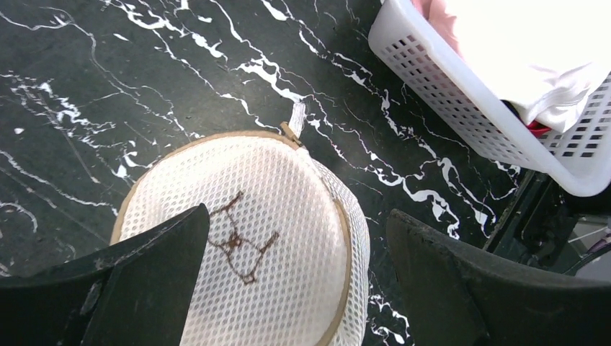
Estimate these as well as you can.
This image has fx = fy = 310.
The white basket at (x=569, y=155): how far in front of the fingers, along the direction the hand points? Answer in cm. Just the number.
12.1
Relative to the gripper, how far over to the left or right is the white basket at (x=569, y=155)? Answer in cm.
right: 25.5
